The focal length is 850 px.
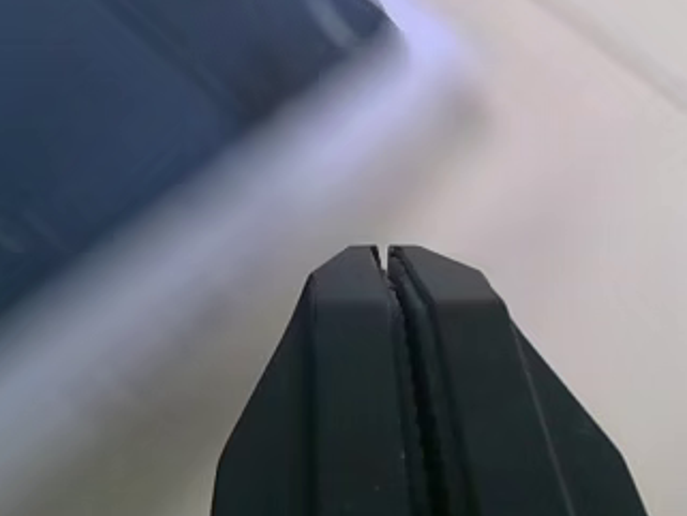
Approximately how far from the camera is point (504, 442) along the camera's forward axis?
6.5cm

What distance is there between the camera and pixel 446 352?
7.2 centimetres

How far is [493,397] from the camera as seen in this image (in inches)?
2.69

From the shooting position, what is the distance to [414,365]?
0.07 metres

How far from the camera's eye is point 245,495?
6.3 cm

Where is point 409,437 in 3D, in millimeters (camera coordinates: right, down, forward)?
(5, 14, 69)

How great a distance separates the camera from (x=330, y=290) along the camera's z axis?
79 mm

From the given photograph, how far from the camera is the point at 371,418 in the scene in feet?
0.22

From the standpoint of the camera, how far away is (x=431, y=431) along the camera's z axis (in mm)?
68

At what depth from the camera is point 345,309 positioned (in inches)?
2.96
